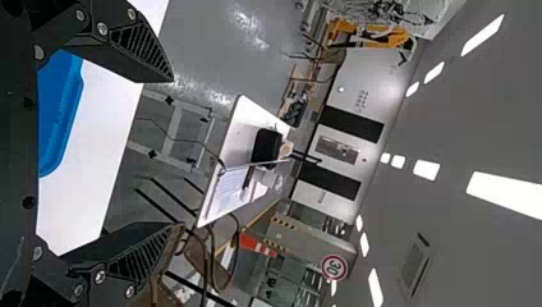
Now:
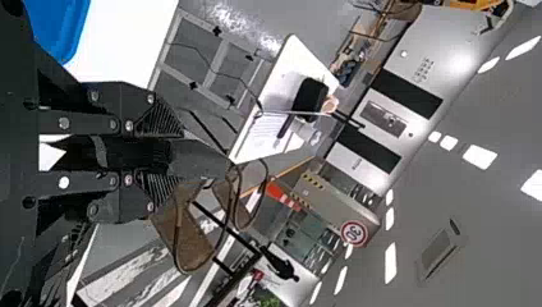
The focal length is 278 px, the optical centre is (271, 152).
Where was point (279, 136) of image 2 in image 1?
[244, 187]
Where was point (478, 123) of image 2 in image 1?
[418, 140]
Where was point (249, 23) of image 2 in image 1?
[197, 86]
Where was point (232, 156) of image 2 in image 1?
[202, 217]
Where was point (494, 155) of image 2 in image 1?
[437, 166]
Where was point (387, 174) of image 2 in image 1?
[352, 201]
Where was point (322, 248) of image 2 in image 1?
[307, 291]
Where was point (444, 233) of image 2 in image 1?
[415, 247]
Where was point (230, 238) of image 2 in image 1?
[210, 303]
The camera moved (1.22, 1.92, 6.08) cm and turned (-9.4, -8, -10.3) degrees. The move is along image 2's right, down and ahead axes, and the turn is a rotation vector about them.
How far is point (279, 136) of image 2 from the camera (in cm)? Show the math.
Same point in image 1: (244, 187)
Lens distortion: small
Without the rotation = (244, 187) rotated by (9.4, 8, 10.3) degrees = (281, 139)
Parallax in y = 139 - 136 = 3 px, too small to triangulate
Depth ≈ 154.1 cm
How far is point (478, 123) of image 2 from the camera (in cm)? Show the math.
Same point in image 1: (418, 140)
Lens distortion: small
Without the rotation = (418, 140) rotated by (9.4, 8, 10.3) degrees = (478, 124)
Parallax in y = 124 - 123 = 1 px, too small to triangulate
Depth ≈ 547.2 cm
